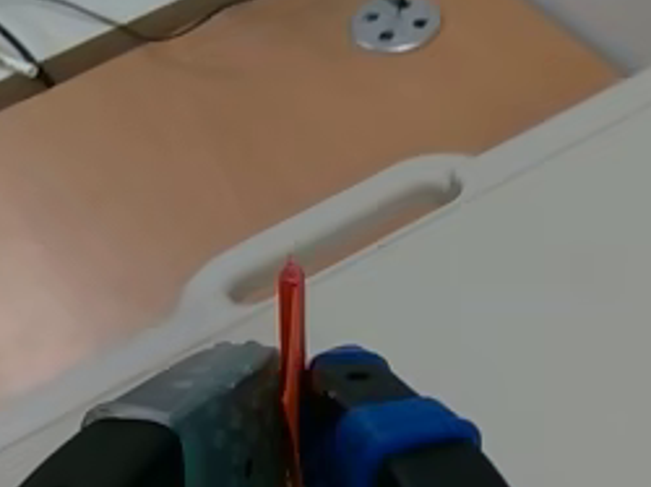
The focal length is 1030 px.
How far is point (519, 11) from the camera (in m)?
0.829
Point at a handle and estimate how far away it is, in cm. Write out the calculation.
Location: (329, 227)
Edge pixels: (177, 314), (463, 159)
Span in the image = √((463 - 177)² + (314 - 159)²) = 325 px
Actual span ≈ 13.6 cm
Depth = focal length × actual span / span in the image = 1030 × 13.6 / 325 = 43.1 cm
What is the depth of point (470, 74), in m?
0.791
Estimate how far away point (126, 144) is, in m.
0.785
